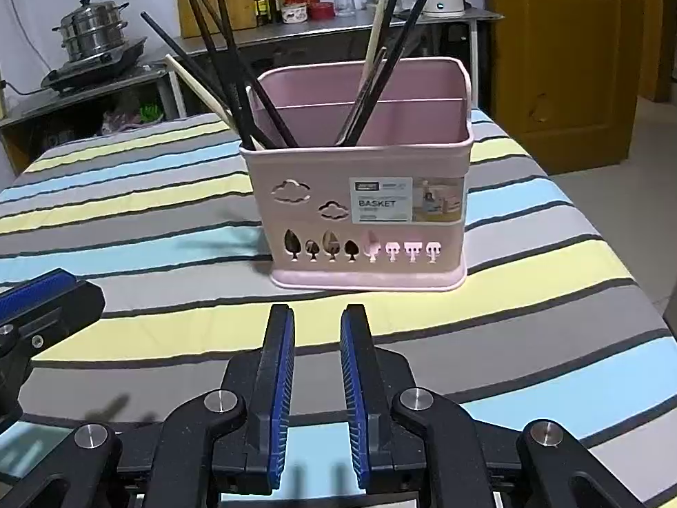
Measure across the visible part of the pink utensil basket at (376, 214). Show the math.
Actual size ≈ 13.6 cm
Opposite edges: (249, 174), (466, 174)
Size in the image = 466 - 249 = 217 px
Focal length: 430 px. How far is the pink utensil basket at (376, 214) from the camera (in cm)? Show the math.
Distance = focal length × actual size / size in the image = 430 × 13.6 / 217 = 26.9 cm
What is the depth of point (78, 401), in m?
0.23
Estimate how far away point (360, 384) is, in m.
0.09
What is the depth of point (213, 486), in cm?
6.3
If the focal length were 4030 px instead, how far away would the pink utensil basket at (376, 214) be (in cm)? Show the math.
Distance = focal length × actual size / size in the image = 4030 × 13.6 / 217 = 252.6 cm
